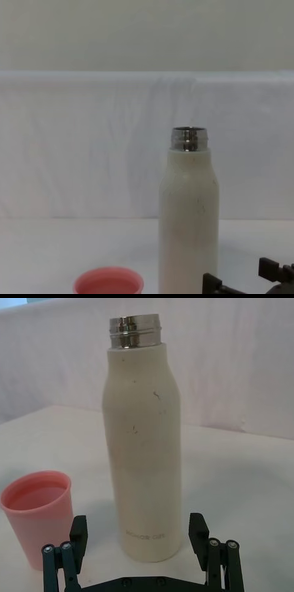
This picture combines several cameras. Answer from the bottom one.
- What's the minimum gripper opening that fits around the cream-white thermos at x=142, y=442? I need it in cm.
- Around 6 centimetres
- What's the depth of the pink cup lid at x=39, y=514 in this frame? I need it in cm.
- Around 22 centimetres
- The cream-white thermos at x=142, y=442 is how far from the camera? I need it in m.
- Around 0.20 metres
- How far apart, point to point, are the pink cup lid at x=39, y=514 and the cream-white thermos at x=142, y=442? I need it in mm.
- Around 109 millimetres
